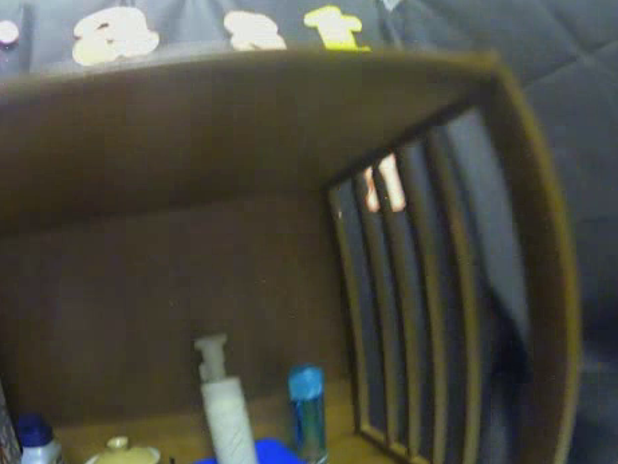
So how far away from us is the dark blue cap seen at (32, 429) in this picture? -> 30.1 cm
So how far away from us is the slim blue bottle seen at (307, 413) in this picture? -> 41.6 cm
So how far away from us is the open wooden cabinet seen at (121, 140) in this picture? -> 25.4 cm
So how far away from us is the white pump bottle seen at (225, 413) in this picture? -> 40.2 cm
